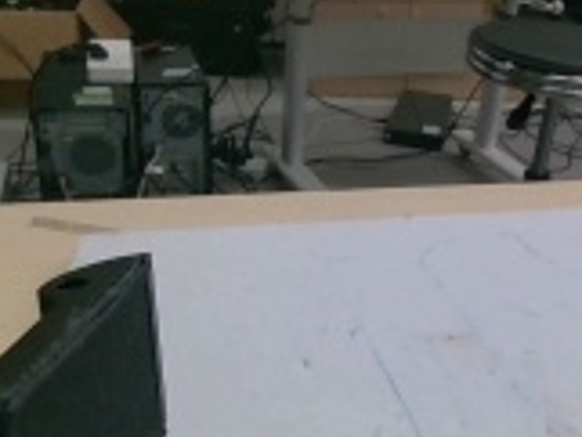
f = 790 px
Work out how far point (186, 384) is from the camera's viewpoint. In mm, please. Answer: Estimated at 336 millimeters.
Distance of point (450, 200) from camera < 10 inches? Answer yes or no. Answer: no
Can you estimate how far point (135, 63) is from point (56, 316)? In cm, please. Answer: Estimated: 183.0 centimeters.
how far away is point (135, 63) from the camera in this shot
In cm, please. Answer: Maybe 184.8 centimeters.
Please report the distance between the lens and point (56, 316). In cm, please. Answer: Around 8.1 centimeters.
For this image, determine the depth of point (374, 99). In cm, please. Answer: About 276.3 centimeters.
